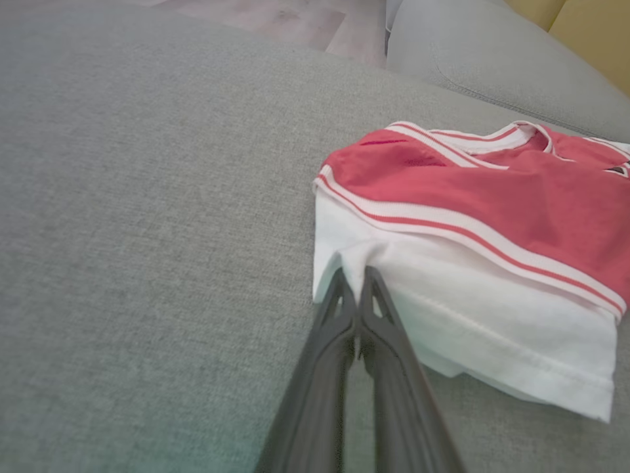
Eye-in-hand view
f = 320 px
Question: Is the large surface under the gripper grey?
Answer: Yes, it is grey

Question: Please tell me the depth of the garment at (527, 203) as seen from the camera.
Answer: 14.8 cm

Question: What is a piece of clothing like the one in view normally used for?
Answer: Wearing on the body

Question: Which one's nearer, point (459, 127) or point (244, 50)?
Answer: point (459, 127)

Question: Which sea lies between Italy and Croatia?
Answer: The Adriatic Sea lies between Italy and Croatia.

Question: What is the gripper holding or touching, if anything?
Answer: The gripper is pinching the edge of some white fabric.

